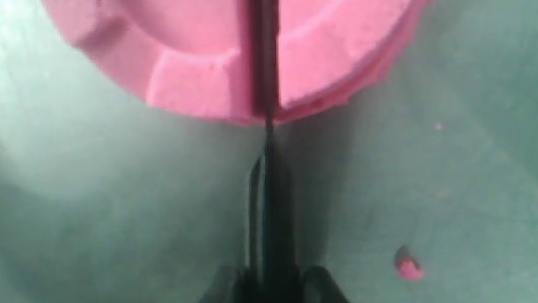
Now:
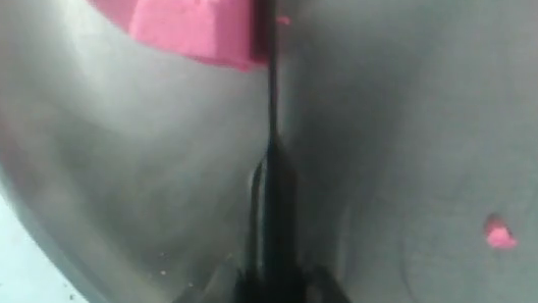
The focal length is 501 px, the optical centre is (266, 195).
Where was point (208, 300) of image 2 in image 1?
on the gripper
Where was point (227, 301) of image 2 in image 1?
on the gripper
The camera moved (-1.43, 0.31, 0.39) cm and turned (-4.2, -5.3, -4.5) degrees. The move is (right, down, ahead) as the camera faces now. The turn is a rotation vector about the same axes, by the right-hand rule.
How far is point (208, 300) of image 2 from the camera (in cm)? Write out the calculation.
Match in image 1: it moves with the camera, so can't triangulate
Depth by eye ≈ 10.3 cm
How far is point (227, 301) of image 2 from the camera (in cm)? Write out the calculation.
Match in image 1: it moves with the camera, so can't triangulate
Depth by eye ≈ 10.1 cm
